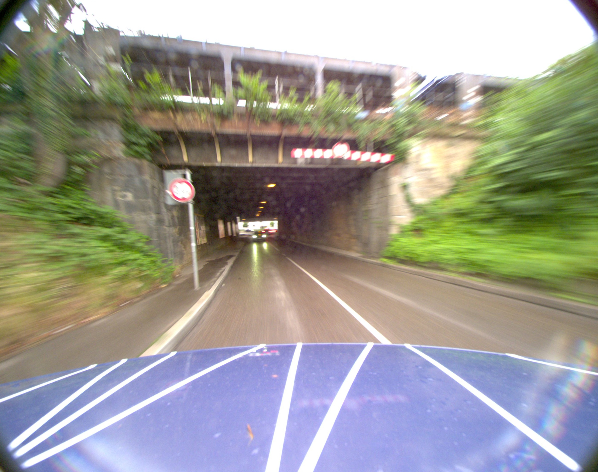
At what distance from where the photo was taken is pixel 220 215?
2135cm

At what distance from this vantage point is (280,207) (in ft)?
91.9

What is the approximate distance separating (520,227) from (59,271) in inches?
434

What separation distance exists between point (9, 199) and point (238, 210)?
2537 cm

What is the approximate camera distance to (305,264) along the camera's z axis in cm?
1033

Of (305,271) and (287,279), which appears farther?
(305,271)

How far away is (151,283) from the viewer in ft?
19.5

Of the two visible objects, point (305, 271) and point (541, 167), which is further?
point (305, 271)

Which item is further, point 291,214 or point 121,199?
point 291,214

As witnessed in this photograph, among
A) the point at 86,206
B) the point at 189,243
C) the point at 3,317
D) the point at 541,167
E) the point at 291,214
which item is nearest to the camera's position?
the point at 3,317

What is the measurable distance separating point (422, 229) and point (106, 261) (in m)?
9.94

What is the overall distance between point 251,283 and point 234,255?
795cm

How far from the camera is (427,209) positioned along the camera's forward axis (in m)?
8.99

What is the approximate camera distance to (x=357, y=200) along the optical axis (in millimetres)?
11549

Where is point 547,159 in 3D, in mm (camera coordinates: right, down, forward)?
(5885, -1872, 4998)

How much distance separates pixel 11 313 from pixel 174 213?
6.14 m

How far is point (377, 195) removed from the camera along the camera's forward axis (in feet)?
31.8

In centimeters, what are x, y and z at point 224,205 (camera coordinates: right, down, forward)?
(-807, -352, 2229)

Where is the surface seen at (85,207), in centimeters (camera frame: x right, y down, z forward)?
(-632, -91, 618)

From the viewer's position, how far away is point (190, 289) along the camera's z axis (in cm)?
626

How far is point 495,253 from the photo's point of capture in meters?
5.32

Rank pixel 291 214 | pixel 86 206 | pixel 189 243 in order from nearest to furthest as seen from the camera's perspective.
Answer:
1. pixel 86 206
2. pixel 189 243
3. pixel 291 214

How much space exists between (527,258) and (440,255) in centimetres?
181
